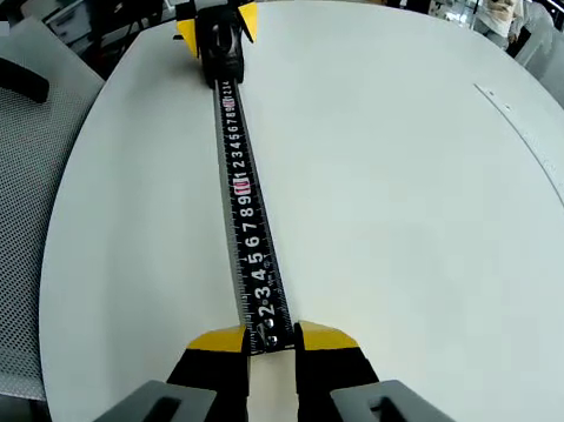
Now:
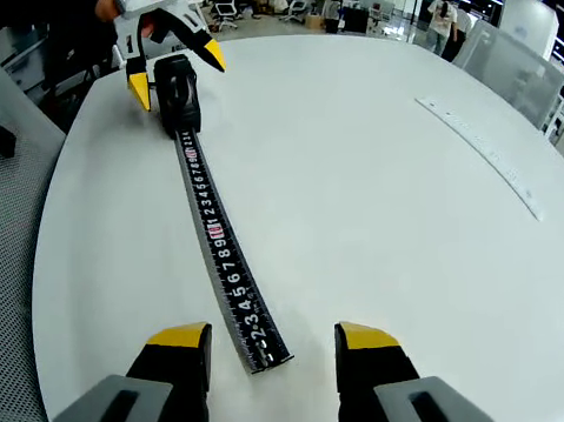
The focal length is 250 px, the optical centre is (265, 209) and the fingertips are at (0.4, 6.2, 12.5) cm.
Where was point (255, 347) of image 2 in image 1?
[259, 325]
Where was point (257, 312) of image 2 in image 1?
[270, 284]
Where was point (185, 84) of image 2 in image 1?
[228, 32]
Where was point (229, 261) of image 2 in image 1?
[250, 222]
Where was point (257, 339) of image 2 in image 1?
[264, 316]
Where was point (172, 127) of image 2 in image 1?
[212, 76]
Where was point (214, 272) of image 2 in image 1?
[232, 232]
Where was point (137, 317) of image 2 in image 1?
[152, 270]
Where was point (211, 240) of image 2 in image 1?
[234, 196]
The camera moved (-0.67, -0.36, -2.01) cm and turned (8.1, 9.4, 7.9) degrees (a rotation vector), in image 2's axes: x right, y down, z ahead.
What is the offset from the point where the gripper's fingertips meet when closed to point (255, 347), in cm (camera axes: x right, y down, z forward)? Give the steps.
Same point in image 1: (259, 325)
Lens distortion: too large to triangulate
Depth by eye: about 12.7 cm
Right of the camera: about -0.6 cm
Down from the camera: about 7.9 cm
Offset = (right, down, depth) - fingertips = (-0.6, 7.9, 12.7) - (0.4, 6.2, 12.5) = (-1.0, 1.7, 0.2) cm
If I closed now, would that point be between the fingertips? maybe
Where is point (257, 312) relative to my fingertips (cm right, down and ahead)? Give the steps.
Same point in image 1: (270, 284)
Lens distortion: too large to triangulate
Depth by eye: about 14.1 cm
Right of the camera: about -0.5 cm
Down from the camera: about 6.2 cm
Offset = (right, down, depth) - fingertips = (-0.5, 6.2, 14.1) - (0.4, 6.2, 12.5) = (-0.9, 0.0, 1.6) cm
If I closed now, would that point be between the fingertips? no
